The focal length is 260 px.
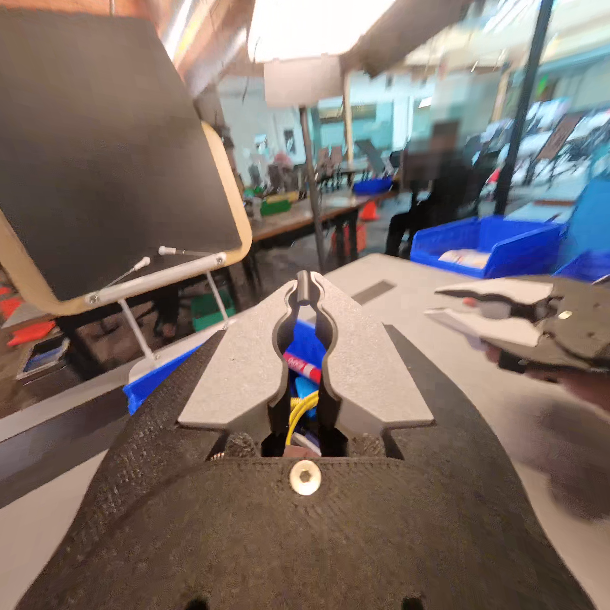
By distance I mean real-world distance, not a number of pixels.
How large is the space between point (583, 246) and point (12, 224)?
108.5cm

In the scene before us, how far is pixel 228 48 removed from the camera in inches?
135.46

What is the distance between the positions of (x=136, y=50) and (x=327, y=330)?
1.916ft

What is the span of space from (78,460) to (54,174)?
386 mm

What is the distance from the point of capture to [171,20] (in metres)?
2.937

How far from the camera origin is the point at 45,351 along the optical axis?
64.22 inches

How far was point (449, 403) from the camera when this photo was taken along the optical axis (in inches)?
2.70

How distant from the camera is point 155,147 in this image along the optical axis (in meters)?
0.402

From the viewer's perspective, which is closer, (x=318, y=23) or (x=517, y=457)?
(x=517, y=457)

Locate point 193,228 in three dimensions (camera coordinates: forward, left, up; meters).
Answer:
(0.434, 0.189, 0.129)

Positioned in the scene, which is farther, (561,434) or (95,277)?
(95,277)

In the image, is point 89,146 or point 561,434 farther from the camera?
point 89,146

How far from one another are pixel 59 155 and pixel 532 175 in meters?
5.700

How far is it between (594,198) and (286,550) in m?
0.879

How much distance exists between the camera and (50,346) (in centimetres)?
164.5

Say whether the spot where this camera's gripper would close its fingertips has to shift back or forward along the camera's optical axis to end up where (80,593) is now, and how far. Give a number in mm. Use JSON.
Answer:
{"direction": "back", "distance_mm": 114}

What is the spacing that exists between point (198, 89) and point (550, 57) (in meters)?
5.976

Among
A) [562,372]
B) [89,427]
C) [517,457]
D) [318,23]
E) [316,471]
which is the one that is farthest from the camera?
[318,23]

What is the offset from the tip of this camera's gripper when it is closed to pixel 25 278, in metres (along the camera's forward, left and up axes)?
(0.200, 0.386, 0.020)

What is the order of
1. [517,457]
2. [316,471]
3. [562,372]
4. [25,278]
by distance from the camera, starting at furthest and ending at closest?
1. [25,278]
2. [517,457]
3. [562,372]
4. [316,471]

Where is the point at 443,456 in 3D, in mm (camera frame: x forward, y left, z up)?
(57, -31, -34)

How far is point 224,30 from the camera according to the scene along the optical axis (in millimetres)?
3362

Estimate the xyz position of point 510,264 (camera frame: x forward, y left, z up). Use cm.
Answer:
(57.8, -46.4, 9.1)

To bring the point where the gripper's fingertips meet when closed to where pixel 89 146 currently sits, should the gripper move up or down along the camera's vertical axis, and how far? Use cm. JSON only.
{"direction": "up", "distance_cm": 21.2}

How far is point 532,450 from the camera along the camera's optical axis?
0.866ft

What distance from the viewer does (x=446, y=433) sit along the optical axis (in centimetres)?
6.2

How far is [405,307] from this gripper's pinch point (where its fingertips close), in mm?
420
